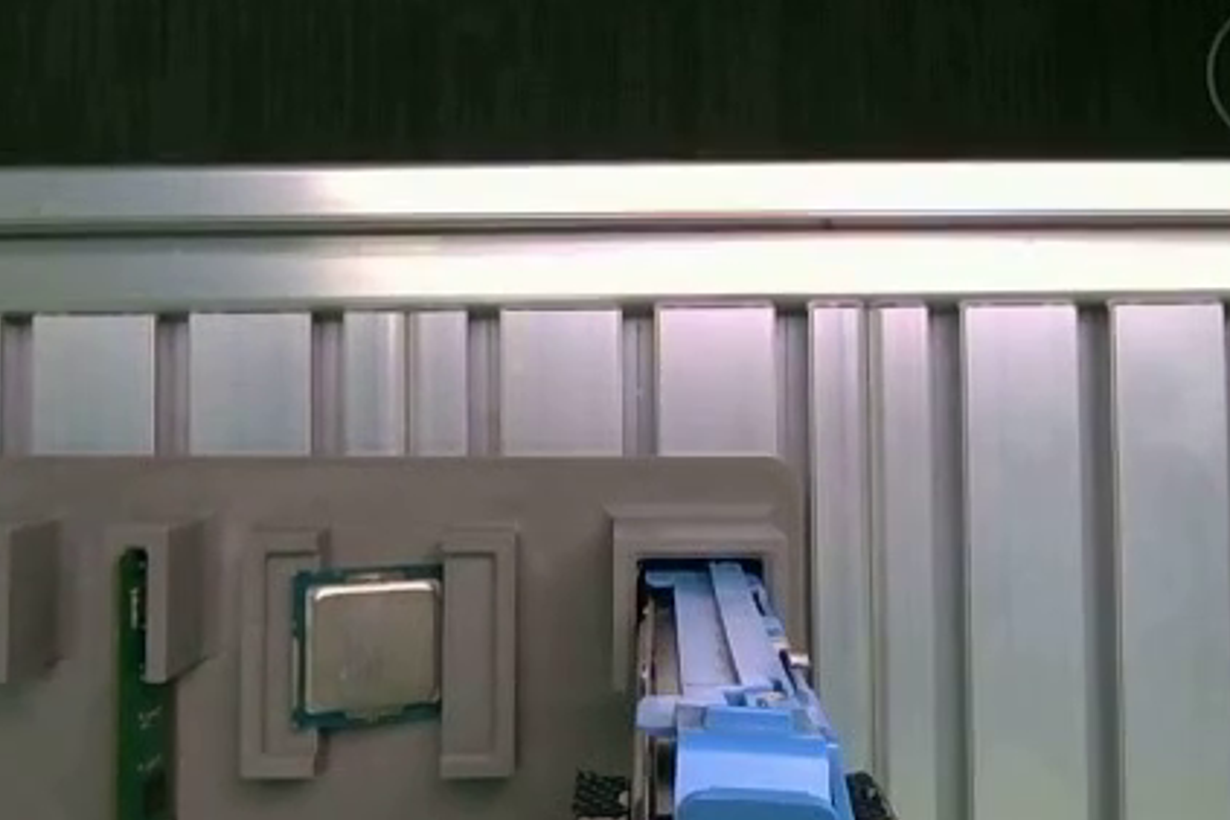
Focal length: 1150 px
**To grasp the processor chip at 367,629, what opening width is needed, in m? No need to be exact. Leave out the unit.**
0.03

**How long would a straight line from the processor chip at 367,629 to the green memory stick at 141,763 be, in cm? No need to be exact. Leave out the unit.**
6

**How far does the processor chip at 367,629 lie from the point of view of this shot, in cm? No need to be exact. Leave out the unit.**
27

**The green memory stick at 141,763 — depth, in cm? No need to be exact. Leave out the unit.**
26

